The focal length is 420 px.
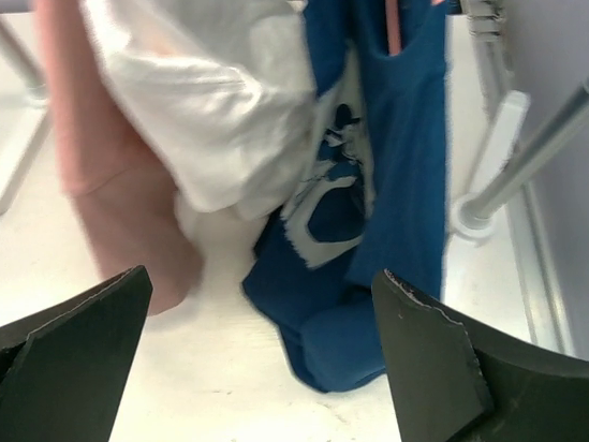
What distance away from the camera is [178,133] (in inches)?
7.93

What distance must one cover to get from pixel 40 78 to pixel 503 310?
0.629 meters

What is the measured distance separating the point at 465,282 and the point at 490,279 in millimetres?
30

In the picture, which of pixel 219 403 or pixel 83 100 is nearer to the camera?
pixel 83 100

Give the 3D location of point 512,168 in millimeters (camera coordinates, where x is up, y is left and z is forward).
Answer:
(45, -189, 372)

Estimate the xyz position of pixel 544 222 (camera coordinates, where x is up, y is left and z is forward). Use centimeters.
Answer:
(-0.2, -31.4, 53.7)

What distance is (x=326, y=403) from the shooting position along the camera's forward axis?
1.454 ft

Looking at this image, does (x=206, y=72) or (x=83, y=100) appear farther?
(x=83, y=100)

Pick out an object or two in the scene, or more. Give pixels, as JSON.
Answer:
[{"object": "t-shirt", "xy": [391, 173]}]

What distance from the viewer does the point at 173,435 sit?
43.3 cm

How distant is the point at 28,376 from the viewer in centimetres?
7.4

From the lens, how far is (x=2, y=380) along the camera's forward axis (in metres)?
0.067

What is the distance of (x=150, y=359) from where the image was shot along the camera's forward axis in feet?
1.505

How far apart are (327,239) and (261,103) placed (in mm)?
231

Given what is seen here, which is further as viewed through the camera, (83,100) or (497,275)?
(497,275)

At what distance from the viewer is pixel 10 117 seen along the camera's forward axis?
56.5 cm

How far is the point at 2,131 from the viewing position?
557 millimetres

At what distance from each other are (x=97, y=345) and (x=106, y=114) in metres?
0.172
